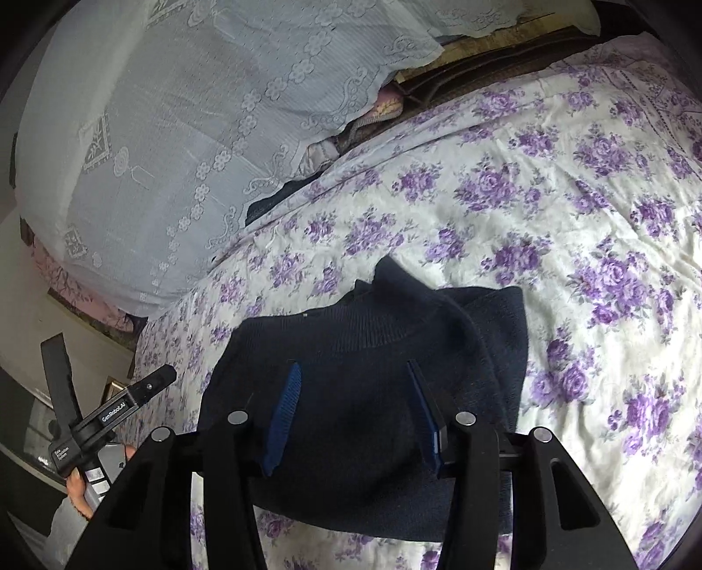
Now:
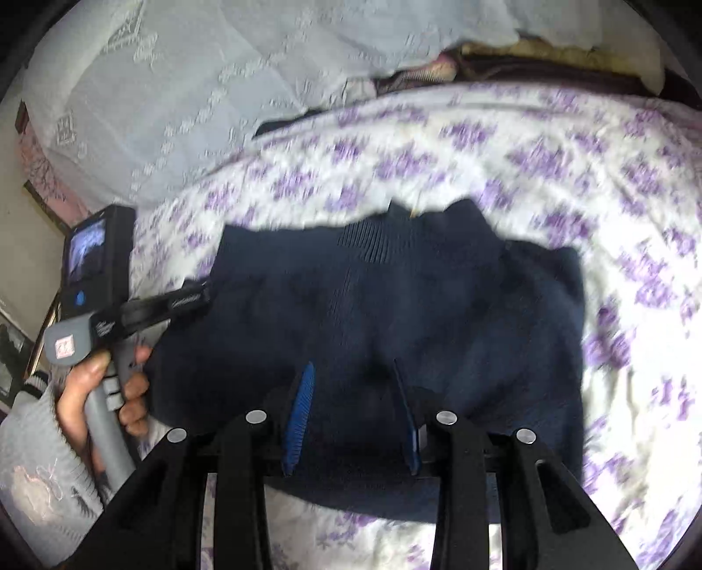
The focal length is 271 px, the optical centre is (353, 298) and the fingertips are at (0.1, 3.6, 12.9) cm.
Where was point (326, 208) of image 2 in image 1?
[315, 290]
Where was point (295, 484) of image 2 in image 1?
[312, 515]
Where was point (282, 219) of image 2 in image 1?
[284, 307]
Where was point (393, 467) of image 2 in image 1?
[378, 501]
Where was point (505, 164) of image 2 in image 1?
[455, 203]
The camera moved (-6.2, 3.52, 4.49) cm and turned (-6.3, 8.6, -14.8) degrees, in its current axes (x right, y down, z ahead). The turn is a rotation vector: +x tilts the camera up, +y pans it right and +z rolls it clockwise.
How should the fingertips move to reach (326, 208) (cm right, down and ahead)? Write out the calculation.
Match in image 1: (315, 290)
Lens distortion: small
Without the rotation = (315, 290) rotated by (6.3, -8.6, 14.8) degrees = (279, 244)
Shift in x = 279 - 326 = -47 px
Pixels from centre = 279 - 353 = -74 px
Depth = (focal length * move right - pixels from centre * move ahead) / shift = (271 * (-6.2) - (-74) * 4.49) / (-47) = (-1680.2 - (-332.26)) / (-47) = -1347.94 / (-47) = 28.7 cm
Right of the camera: about -3.0 cm
Down from the camera: about -10.0 cm
Offset = (right, down, depth) - fingertips = (-3.0, -10.0, 28.7) - (0.1, 3.6, 12.9) = (-3.1, -13.6, 15.8) cm
If I closed now, would that point be between the fingertips? no
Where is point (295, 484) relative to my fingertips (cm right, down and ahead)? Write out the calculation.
Match in image 1: (312, 515)
Lens distortion: too large to triangulate
Depth: about 12.3 cm
Right of the camera: about -3.3 cm
Down from the camera: about 10.5 cm
Offset = (right, down, depth) - fingertips = (-3.3, 10.5, 12.3) - (0.1, 3.6, 12.9) = (-3.4, 6.9, -0.6) cm
If I closed now, would that point be between the fingertips? no
